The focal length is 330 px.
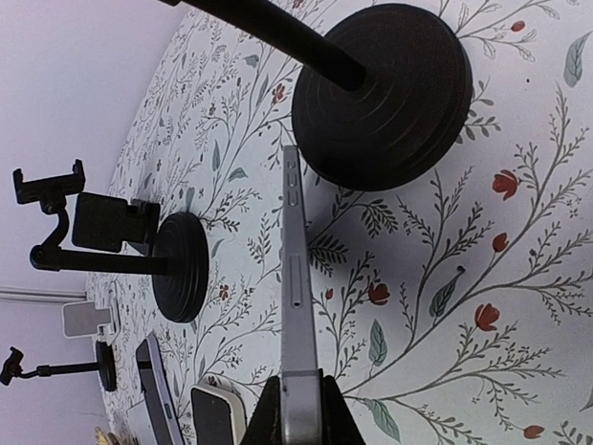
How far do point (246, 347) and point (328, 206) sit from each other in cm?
12.4

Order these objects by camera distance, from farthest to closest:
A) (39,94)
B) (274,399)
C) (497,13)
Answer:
(39,94)
(497,13)
(274,399)

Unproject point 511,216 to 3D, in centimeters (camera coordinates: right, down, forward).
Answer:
(8.9, -0.2, 11.5)

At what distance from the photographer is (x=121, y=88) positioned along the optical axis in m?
0.518

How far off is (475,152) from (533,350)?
0.089 metres

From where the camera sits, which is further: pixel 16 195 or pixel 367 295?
pixel 16 195

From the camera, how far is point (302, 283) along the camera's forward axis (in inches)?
3.21

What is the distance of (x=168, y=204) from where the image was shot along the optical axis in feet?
1.197

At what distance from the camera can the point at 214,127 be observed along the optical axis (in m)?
0.302

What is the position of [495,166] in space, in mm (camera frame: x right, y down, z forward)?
(86, -24, 122)

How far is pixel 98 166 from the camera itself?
60.8 centimetres

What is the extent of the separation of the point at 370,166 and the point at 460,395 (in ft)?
0.383

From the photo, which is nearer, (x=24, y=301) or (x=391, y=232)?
(x=391, y=232)

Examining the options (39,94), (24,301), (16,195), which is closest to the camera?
(16,195)

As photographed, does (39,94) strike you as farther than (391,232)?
Yes

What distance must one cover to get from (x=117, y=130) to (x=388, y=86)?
1.980ft

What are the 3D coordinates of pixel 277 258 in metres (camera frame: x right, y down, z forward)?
(-0.012, 0.024, 0.216)

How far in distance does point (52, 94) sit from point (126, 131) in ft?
0.584

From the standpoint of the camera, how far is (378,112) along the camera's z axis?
0.149 metres

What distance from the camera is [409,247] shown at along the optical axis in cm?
14.9

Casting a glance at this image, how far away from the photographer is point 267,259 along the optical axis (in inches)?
8.80

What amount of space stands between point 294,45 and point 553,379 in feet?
0.572

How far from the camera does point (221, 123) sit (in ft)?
0.963
